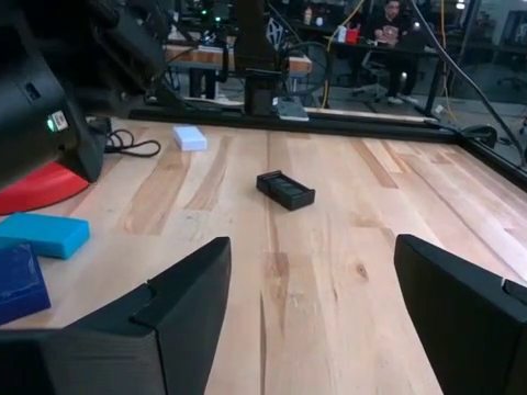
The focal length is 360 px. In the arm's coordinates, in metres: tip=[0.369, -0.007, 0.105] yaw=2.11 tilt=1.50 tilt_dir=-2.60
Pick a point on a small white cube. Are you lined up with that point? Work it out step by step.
Small white cube: at (191, 140)
Going straight down, the gripper lands: below the picture
Error right in the picture ≈ -0.140 m
Error up in the picture ≈ 0.385 m
Picture right, in the arm's axes = (cos(yaw), sin(yaw)) = (cos(2.11), sin(2.11)) = (-0.513, 0.858)
Picture up, in the arm's axes = (-sin(yaw), cos(yaw)) = (-0.858, -0.513)
Move = error right × picture right + error up × picture up = -0.140 × (-0.513, 0.858) + 0.385 × (-0.858, -0.513) = (-0.259, -0.318) m
New position = tip + move = (0.369, -0.007) + (-0.259, -0.318) = (0.110, -0.325) m
Length of the move = √((-0.259)² + (-0.318)²) = 0.410 m
Lined up (within 0.02 m)? 0.410 ≥ 0.02, so no
